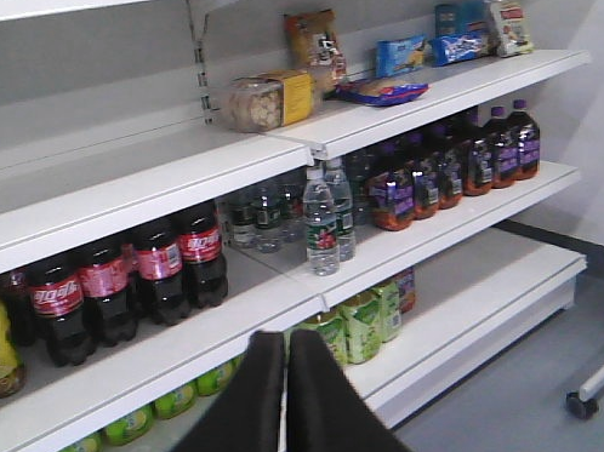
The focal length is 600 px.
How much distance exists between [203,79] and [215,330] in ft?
1.725

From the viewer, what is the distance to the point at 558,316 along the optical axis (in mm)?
1732

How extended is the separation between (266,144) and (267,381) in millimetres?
995

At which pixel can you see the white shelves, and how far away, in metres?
(433, 103), 1.198 metres

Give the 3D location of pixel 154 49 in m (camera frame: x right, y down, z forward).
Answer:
(-0.288, -0.346, 1.167)

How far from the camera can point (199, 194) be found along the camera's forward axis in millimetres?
921

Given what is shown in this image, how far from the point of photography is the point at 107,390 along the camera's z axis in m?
0.947

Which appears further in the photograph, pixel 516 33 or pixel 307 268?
pixel 516 33

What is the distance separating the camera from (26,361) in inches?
40.46

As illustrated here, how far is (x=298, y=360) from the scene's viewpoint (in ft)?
0.331

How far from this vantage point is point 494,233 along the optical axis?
6.114 ft

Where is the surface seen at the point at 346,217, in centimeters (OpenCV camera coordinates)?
(8.9, -1.7, 122.0)

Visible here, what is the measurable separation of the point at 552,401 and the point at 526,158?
590mm

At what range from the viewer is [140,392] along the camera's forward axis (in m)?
0.948

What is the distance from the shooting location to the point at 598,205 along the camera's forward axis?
1.810 meters

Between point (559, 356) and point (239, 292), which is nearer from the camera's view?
point (239, 292)

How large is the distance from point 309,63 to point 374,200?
1.109 ft

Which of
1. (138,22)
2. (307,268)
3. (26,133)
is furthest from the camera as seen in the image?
(307,268)
